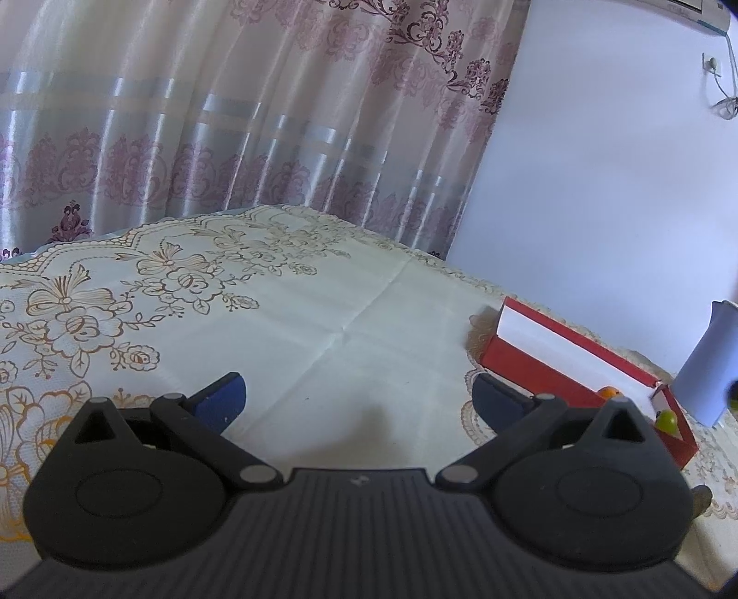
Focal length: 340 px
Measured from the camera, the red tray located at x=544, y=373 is thirty centimetres away.
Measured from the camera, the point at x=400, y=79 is eighty-four centimetres away.
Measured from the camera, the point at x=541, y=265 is one hundred fifteen centimetres away.
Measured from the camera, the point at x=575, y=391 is twenty-nine centimetres away.
